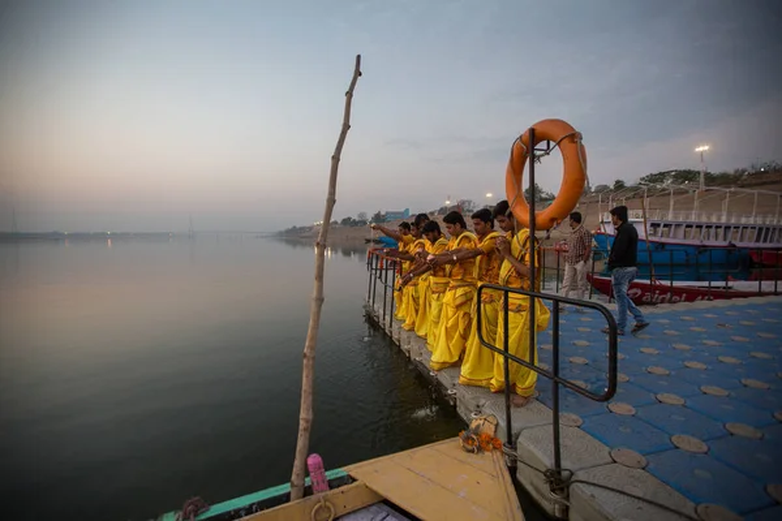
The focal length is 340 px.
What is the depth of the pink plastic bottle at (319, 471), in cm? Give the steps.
Endpoints: (312, 453), (322, 493)
True size ≈ 24.6 cm
Size in the image = √((322 - 312)² + (493 - 453)²) = 41 px
Depth = focal length × true size / size in the image = 340 × 24.6 / 41 = 204.0 cm
